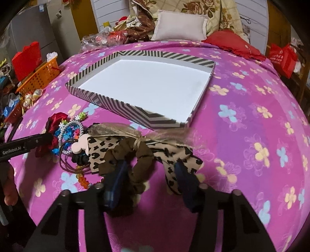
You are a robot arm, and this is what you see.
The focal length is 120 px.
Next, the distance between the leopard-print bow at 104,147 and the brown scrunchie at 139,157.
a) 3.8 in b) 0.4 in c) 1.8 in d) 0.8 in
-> c
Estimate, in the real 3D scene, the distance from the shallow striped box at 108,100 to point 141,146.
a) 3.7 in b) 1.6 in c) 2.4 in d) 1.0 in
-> a
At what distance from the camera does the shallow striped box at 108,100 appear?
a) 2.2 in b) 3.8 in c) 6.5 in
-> c
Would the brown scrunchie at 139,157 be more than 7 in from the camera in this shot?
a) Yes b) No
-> b
